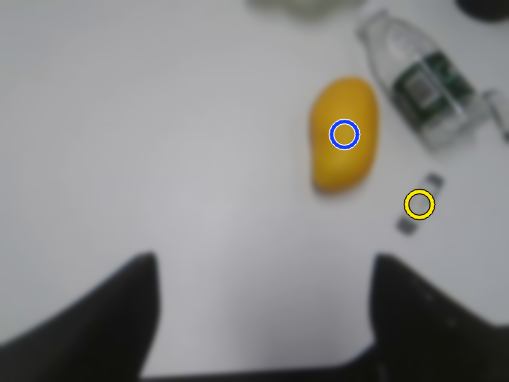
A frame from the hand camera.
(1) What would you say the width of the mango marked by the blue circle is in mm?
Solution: 63 mm.
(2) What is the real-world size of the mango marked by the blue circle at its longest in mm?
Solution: 109 mm.
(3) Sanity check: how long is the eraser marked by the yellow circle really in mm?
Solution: 66 mm.
